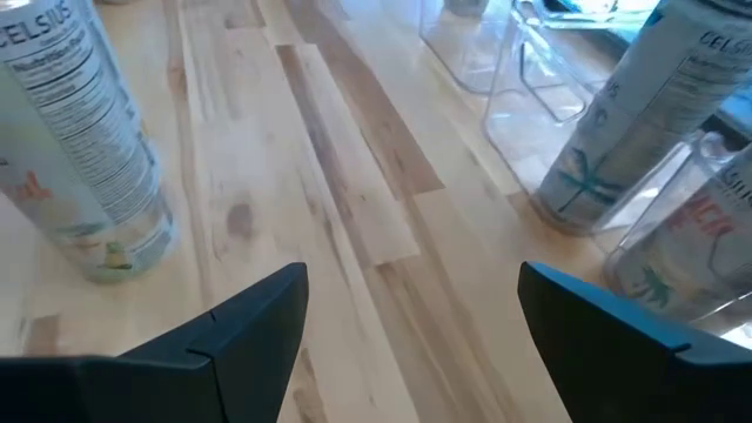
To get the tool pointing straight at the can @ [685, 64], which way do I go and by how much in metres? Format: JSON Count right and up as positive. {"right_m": 0.133, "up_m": 0.058}
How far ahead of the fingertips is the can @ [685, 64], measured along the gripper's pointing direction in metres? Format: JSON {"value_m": 0.098}
